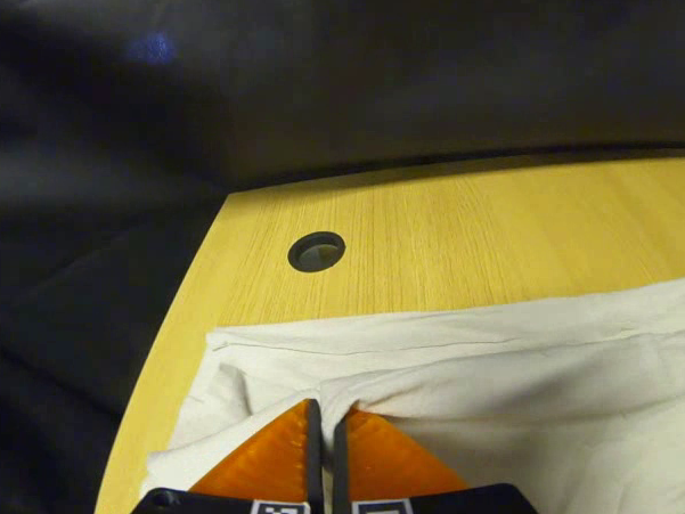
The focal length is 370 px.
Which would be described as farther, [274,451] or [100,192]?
[100,192]

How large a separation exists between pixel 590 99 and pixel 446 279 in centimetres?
27.5

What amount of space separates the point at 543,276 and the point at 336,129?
10.31 inches

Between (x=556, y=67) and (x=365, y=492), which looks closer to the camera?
(x=365, y=492)

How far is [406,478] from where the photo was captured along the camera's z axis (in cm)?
8.1

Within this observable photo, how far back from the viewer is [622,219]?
0.887 feet

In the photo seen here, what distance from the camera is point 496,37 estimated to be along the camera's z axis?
9.83 inches

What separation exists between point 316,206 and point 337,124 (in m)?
0.106

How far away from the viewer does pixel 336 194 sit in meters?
0.410

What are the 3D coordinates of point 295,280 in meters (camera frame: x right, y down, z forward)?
(-0.040, 0.024, 0.312)

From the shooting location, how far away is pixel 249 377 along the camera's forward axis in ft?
0.755

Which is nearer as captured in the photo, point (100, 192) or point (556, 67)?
point (556, 67)

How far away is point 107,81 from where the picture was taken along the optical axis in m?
0.293

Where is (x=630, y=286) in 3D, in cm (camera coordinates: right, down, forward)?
(22.3, 2.7, 21.6)

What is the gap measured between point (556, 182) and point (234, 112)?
1.166ft

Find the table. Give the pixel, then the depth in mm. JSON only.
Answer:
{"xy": [512, 230], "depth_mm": 297}

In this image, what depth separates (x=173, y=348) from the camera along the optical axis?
0.926 feet

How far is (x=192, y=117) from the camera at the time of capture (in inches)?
13.94

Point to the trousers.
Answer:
(580, 388)
